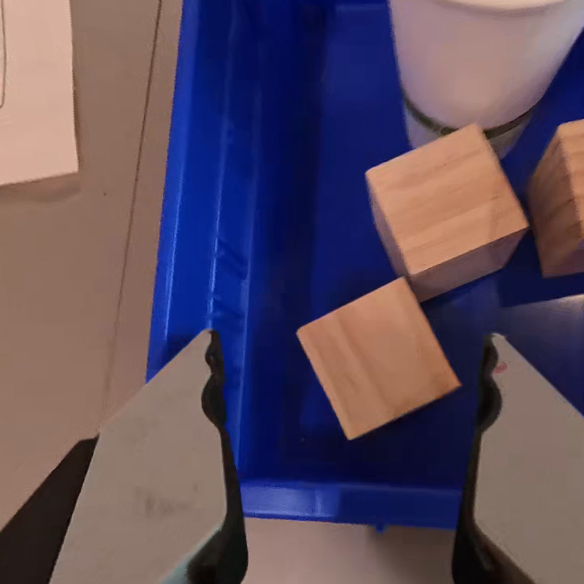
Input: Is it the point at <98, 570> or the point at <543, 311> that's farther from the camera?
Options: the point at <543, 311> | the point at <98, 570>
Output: the point at <543, 311>
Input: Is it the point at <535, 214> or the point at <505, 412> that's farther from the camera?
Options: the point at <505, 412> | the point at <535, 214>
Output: the point at <535, 214>
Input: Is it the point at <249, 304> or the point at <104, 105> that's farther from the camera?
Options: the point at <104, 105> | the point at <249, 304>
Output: the point at <104, 105>
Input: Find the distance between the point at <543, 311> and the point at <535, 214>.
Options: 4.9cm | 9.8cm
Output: 4.9cm
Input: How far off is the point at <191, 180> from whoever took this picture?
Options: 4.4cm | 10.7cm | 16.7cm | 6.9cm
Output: 16.7cm
